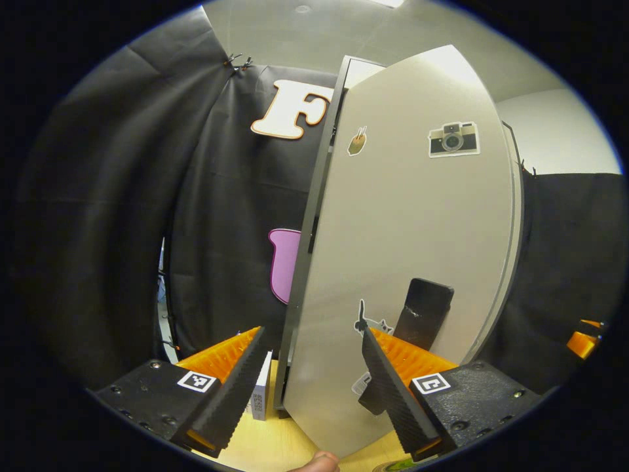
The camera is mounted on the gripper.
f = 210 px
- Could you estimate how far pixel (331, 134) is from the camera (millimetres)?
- 300mm
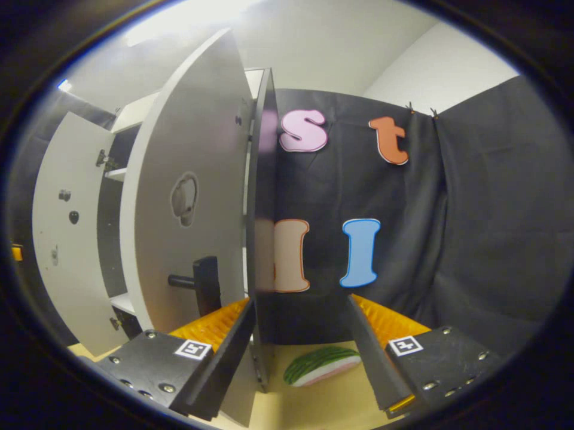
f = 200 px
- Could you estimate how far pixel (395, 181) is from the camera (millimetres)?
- 701mm
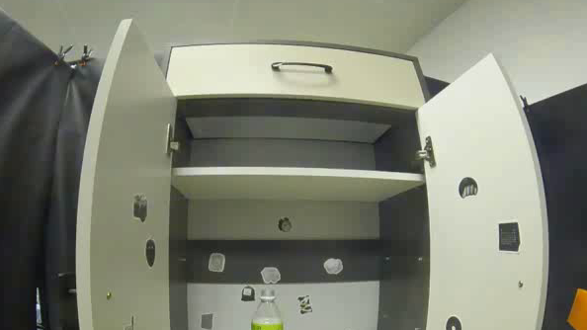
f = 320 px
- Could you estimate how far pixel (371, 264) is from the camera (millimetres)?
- 739mm
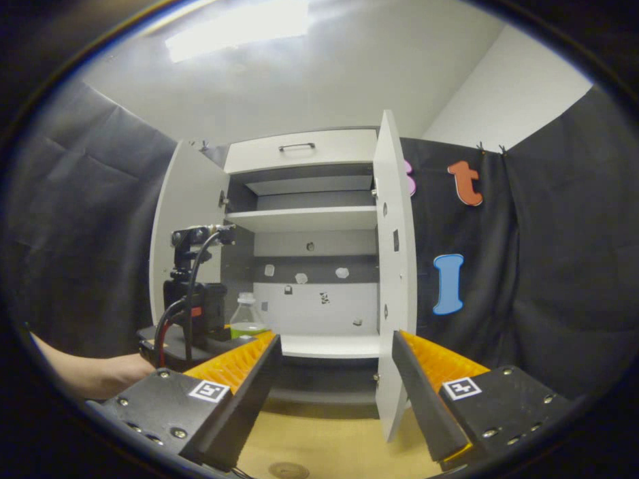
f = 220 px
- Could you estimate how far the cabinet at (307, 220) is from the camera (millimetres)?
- 681mm
